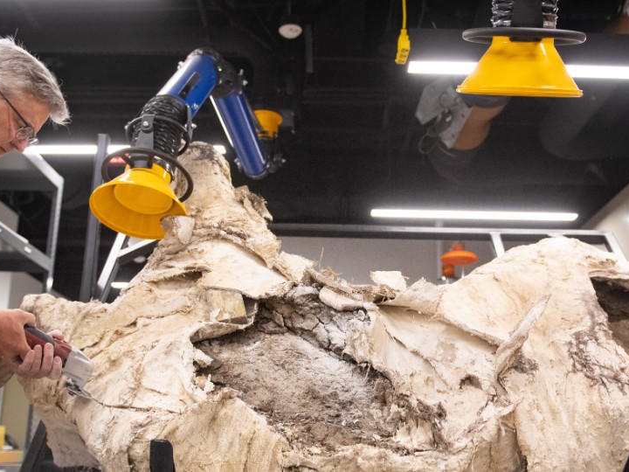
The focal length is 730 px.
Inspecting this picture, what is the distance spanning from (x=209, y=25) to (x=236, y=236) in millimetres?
3189

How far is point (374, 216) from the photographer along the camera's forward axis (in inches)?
303

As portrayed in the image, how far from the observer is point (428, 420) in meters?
1.80

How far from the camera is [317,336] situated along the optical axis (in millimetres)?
2052

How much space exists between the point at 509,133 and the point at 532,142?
246 mm

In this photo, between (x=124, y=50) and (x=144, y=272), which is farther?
(x=124, y=50)

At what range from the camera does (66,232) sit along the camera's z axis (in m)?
10.5

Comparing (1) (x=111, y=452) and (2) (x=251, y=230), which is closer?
(1) (x=111, y=452)

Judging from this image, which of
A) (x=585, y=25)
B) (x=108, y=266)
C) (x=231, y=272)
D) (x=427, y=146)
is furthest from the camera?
(x=427, y=146)

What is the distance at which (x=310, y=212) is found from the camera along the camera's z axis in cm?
779

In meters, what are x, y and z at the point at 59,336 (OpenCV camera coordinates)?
(-0.68, 0.27, 1.96)

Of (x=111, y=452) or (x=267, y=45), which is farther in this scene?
(x=267, y=45)

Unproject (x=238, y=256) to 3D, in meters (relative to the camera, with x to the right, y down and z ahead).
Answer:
(-0.25, 0.07, 2.45)

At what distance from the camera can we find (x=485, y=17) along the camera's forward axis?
498 centimetres

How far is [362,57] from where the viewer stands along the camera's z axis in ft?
19.6

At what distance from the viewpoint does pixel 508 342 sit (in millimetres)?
1909

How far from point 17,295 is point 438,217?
6110mm

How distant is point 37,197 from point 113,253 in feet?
21.4

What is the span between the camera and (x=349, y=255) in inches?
171

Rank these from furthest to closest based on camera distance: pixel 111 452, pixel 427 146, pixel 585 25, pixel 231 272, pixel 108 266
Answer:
pixel 427 146 > pixel 585 25 > pixel 108 266 > pixel 231 272 > pixel 111 452

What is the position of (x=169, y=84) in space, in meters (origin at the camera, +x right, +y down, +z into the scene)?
(-0.53, -0.56, 2.71)

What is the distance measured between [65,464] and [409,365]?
3.28 feet

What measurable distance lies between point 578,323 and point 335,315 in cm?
74
